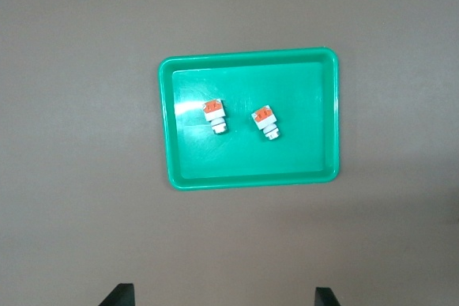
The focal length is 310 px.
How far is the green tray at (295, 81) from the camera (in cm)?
59.8
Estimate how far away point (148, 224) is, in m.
0.644
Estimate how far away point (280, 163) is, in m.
0.625
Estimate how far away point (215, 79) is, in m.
0.594
